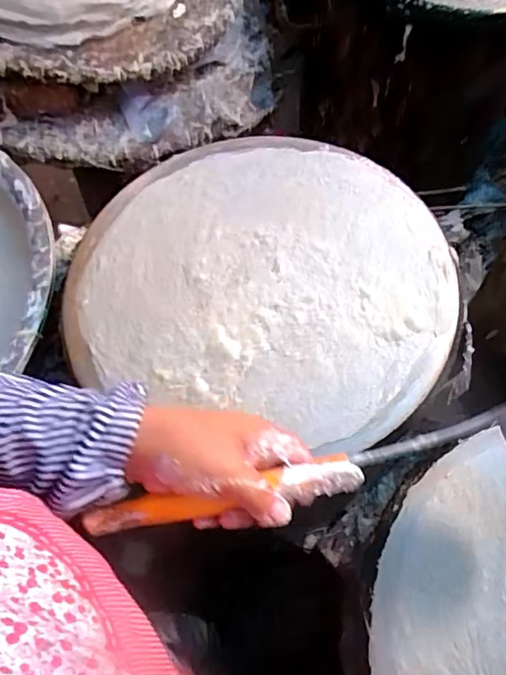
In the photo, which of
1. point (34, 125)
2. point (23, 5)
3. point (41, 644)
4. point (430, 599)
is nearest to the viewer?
point (41, 644)

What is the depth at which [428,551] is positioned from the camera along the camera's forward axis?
1.330 ft

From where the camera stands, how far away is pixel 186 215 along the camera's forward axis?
572 mm

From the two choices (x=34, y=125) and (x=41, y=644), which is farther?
(x=34, y=125)

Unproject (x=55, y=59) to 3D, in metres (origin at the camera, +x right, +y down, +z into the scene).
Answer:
(-0.233, -0.334, 0.733)

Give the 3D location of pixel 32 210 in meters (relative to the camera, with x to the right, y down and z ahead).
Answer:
(-0.240, -0.137, 0.660)

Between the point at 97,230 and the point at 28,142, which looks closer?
the point at 97,230

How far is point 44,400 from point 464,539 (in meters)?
0.331

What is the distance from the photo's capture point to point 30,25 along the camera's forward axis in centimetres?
73.8

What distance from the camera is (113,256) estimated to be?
56.4cm

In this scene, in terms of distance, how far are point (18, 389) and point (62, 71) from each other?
526 mm

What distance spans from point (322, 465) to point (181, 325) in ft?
0.728

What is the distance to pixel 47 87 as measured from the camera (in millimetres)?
756

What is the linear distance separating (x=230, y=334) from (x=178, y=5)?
1.780 ft

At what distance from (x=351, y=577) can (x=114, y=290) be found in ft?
1.797

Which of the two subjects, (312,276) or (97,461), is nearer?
(97,461)

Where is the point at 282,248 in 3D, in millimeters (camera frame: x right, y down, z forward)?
(33, -83, 529)

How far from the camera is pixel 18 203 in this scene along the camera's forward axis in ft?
2.250

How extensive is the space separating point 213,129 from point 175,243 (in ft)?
1.039

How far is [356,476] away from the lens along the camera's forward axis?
0.339 m

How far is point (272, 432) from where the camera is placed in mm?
344

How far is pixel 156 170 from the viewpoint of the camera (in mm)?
623

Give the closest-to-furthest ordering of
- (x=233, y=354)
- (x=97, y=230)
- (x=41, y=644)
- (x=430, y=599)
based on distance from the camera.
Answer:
(x=41, y=644), (x=430, y=599), (x=233, y=354), (x=97, y=230)
